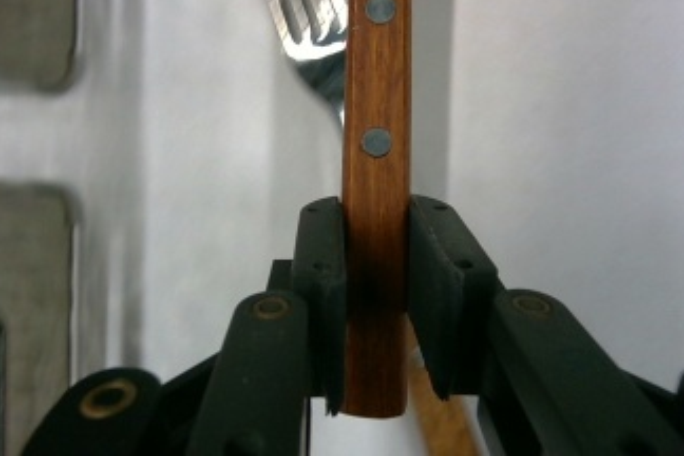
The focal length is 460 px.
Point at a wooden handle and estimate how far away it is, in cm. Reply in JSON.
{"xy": [376, 62], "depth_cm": 8.5}
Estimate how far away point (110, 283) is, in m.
0.15
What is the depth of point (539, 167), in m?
0.14
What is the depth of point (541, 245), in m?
0.14
